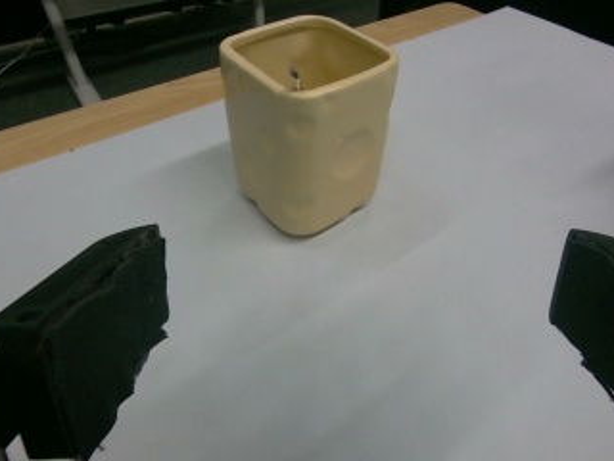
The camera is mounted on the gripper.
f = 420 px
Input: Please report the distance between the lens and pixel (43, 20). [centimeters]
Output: 168.2
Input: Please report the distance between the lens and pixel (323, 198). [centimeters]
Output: 25.5
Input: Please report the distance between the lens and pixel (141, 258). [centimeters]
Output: 7.9
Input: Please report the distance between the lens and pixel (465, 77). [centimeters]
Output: 44.1
